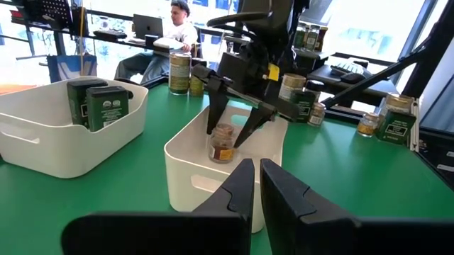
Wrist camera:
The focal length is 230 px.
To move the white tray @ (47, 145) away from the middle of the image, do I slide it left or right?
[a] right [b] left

[b]

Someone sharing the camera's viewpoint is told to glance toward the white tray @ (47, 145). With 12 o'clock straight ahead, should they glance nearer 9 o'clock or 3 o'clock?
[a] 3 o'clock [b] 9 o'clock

[b]

